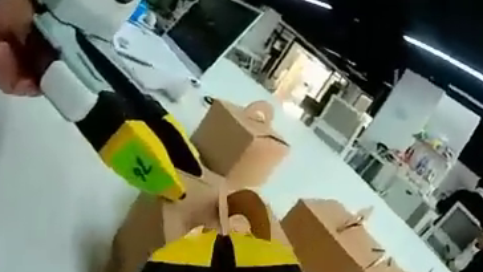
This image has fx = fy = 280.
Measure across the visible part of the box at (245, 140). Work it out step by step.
True size ~ 12.8 cm
Opposite edges: (208, 113), (277, 164)
Size in pixels = sqrt((277 - 208)**2 + (164 - 113)**2) = 86 px
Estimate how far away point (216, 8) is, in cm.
84.7
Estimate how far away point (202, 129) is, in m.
0.41
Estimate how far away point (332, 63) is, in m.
5.00
